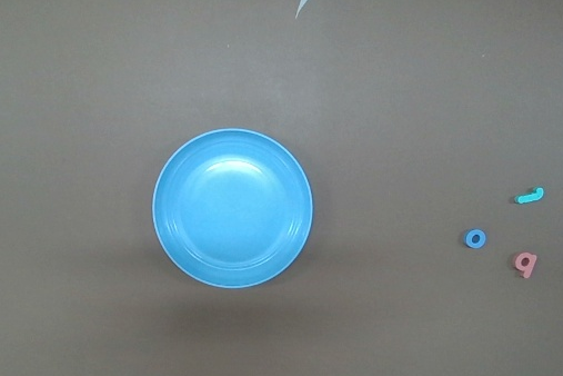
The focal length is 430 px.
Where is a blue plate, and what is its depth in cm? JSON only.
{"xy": [232, 204], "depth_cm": 54.8}
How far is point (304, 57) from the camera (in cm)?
52.5
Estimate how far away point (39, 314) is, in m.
0.58
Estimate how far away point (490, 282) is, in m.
0.56
